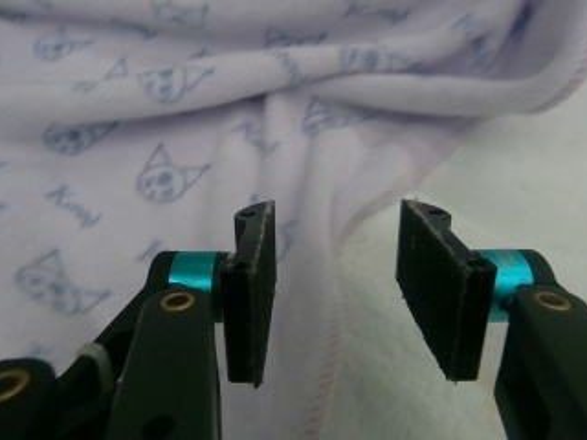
Question: At what distance from the camera does the spot at pixel (347, 92) appear? [centimeters]
Answer: 17.7 cm

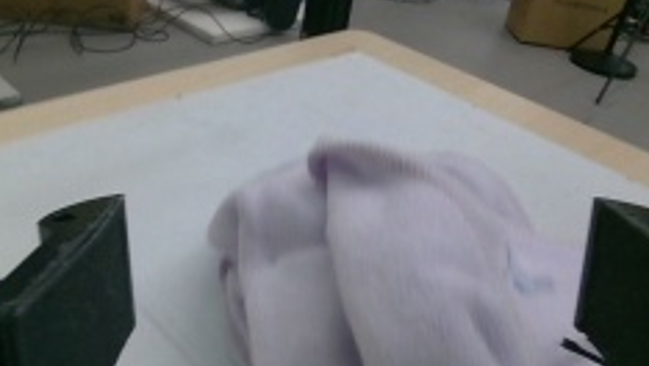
Question: At what distance from the camera does the spot at pixel (619, 120) appear? [centimeters]
Answer: 214.8 cm

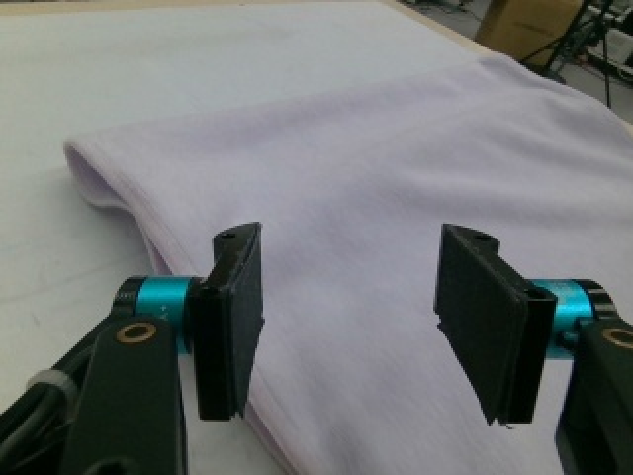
Question: At what distance from the camera does the spot at pixel (317, 446) appear? [centimeters]
Answer: 11.7 cm

